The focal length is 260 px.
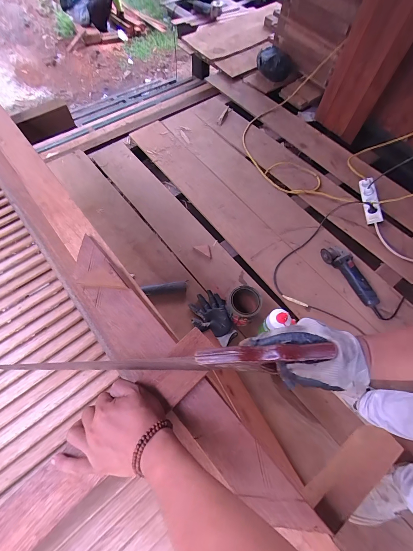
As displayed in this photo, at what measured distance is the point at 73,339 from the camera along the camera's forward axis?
1.455 feet

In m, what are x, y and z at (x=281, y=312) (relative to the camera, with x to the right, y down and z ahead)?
(0.224, 0.111, 0.772)

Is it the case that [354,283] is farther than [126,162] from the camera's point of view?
No

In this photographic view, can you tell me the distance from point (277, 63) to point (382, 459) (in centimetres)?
168.8

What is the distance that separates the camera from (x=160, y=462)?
0.281m

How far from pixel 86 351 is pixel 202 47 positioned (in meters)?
1.586

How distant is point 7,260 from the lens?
0.493 m

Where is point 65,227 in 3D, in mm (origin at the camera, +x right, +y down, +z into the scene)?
(-277, -94, 504)

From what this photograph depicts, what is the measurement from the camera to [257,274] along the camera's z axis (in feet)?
3.445

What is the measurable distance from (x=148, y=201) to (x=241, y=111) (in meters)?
0.747

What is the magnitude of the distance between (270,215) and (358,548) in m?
1.124

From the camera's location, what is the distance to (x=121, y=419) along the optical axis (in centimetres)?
32.2

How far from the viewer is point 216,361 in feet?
1.002

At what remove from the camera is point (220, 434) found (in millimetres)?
363

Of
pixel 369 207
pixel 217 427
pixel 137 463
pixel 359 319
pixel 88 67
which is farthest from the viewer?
pixel 88 67

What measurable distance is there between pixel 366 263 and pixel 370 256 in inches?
1.49

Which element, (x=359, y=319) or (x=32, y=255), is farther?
(x=359, y=319)

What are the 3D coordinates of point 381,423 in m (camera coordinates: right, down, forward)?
(0.498, 0.419, 0.732)

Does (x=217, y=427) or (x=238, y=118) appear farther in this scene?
(x=238, y=118)

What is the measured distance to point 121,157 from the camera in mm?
1182

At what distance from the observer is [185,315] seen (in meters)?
0.950

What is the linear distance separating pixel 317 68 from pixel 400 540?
6.164ft

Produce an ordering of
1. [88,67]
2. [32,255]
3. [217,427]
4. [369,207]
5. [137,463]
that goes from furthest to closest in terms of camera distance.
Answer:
1. [88,67]
2. [369,207]
3. [32,255]
4. [217,427]
5. [137,463]
